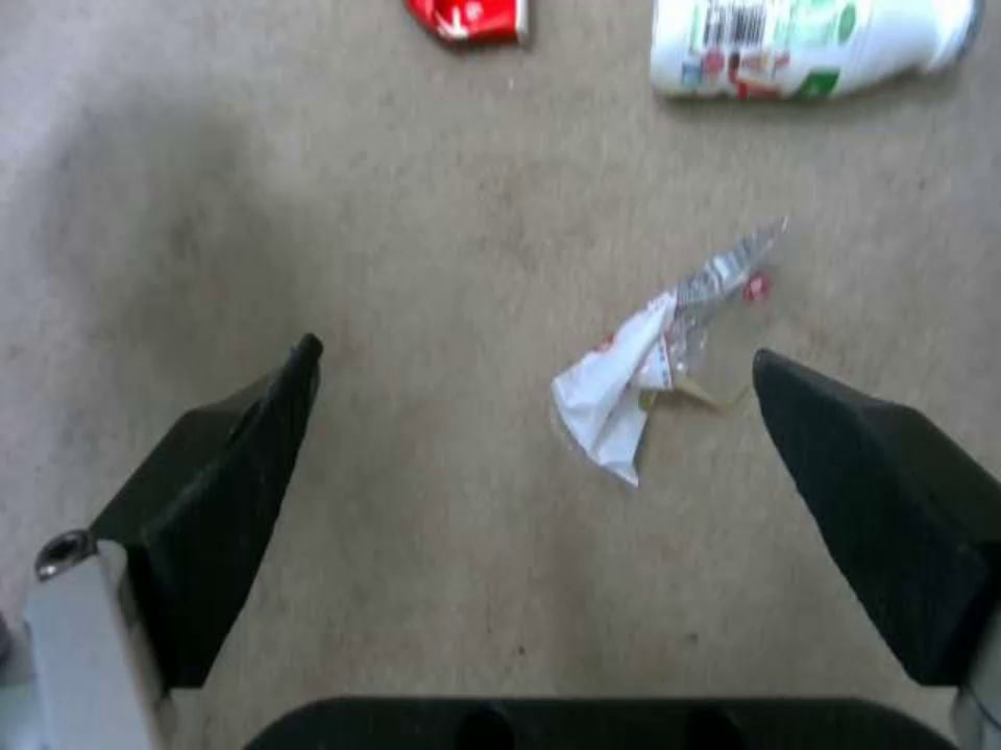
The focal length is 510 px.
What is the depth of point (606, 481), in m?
0.23
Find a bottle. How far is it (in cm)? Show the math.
Location: (717, 48)
Endpoints: (652, 50), (966, 50)
Span in pixels = 966 - 652 = 314 px
Physical span: about 13.8 cm
Distance from the camera = focal length * physical span / span in pixels = 510 * 13.8 / 314 = 22.4 cm
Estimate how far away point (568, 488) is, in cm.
23.3
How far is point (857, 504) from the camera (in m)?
0.09
